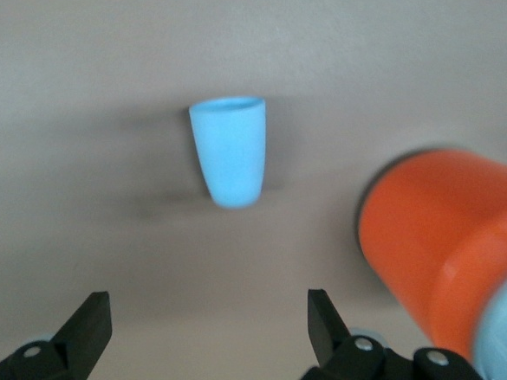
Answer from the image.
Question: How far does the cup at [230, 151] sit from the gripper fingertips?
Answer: 18.5 centimetres

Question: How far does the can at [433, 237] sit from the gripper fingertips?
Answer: 20.3 centimetres

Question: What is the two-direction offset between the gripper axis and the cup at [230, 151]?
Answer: right: 1.1 centimetres, then up: 6.2 centimetres

